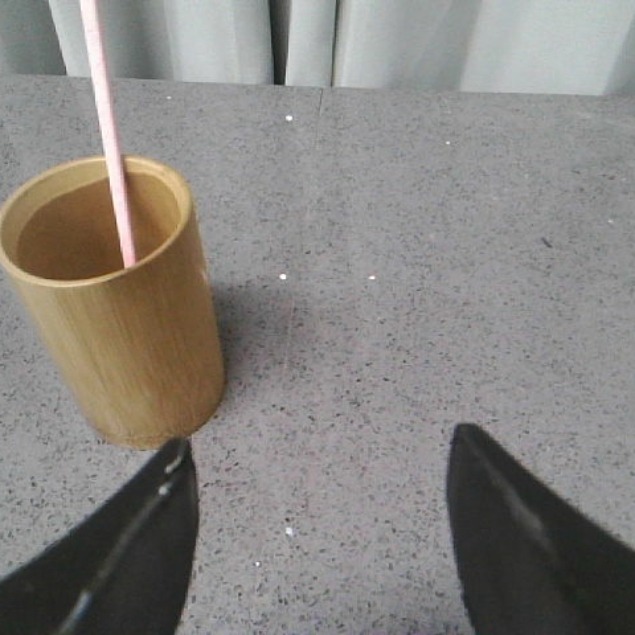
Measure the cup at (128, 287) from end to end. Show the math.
Actual size ≈ 14.5 cm
Opposite edges: (60, 164), (203, 422)
Size in pixels = √((203 - 60)² + (422 - 164)²) = 295 px
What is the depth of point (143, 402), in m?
0.304
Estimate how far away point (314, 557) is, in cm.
30.3
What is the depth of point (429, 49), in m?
0.570
